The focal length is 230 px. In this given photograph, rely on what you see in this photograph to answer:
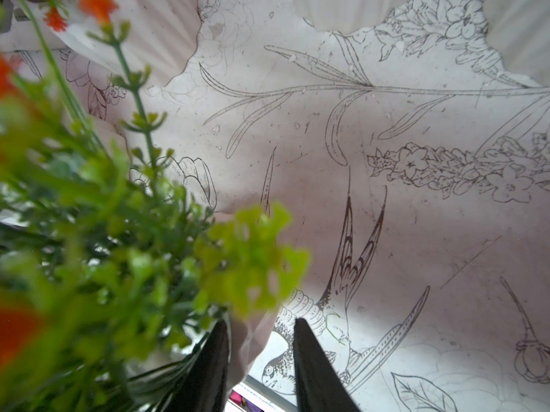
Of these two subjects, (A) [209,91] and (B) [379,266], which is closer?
(B) [379,266]

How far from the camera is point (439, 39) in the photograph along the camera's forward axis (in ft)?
0.492

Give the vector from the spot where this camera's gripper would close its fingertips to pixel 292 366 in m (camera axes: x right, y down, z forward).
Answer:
(0.018, 0.059, 0.074)

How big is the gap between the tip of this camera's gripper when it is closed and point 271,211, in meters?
0.090

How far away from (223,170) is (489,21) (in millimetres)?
188

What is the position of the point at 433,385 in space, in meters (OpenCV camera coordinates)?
(0.097, 0.103, 0.151)

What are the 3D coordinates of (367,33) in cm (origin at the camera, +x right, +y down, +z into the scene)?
(6.2, -10.9, 15.9)

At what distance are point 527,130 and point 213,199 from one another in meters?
0.201

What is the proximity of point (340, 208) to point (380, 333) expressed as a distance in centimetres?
8.0

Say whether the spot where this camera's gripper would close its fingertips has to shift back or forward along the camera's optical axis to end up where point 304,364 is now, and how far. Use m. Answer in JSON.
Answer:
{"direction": "back", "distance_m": 0.022}

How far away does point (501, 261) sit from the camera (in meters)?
0.144

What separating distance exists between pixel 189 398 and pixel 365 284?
13.0 centimetres

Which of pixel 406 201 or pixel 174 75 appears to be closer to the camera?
pixel 406 201

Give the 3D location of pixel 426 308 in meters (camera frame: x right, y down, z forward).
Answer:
(0.093, 0.060, 0.152)

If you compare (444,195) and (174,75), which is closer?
(444,195)

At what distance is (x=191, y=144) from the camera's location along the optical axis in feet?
0.618

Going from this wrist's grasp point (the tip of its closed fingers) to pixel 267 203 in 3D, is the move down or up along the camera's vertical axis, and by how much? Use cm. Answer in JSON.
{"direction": "up", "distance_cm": 5.1}

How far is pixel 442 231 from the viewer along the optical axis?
0.150m

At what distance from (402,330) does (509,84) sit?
5.91 inches

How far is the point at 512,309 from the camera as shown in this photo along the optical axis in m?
0.143

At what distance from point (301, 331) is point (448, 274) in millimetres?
114

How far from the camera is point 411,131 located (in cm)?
15.4

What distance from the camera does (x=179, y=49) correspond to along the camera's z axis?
175 mm

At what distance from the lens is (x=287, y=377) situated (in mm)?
171

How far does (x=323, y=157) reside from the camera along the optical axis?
165mm
